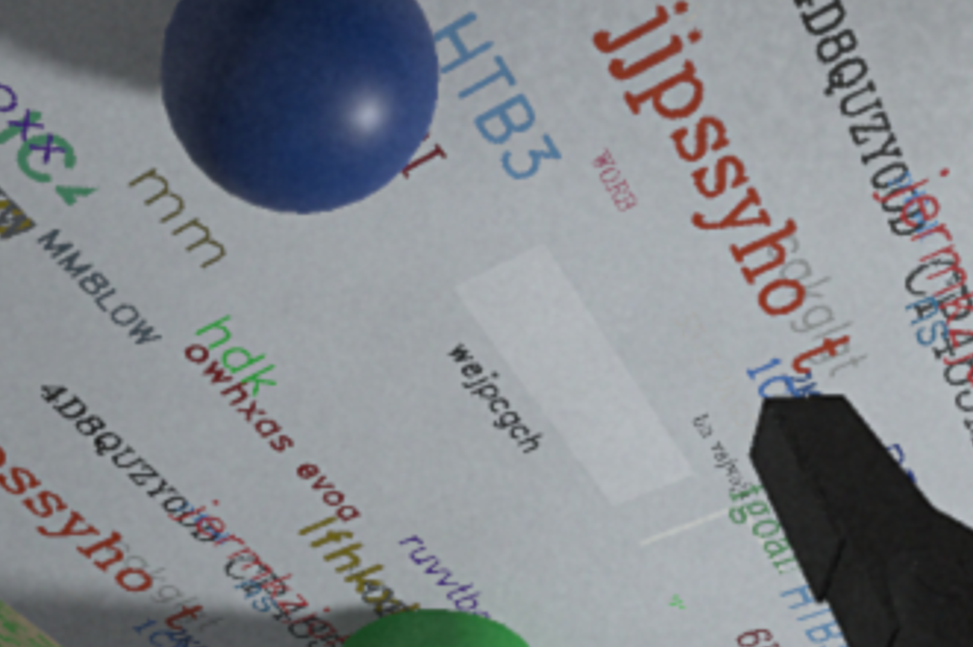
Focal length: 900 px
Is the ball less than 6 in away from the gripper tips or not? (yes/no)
Yes
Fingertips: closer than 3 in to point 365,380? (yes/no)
No
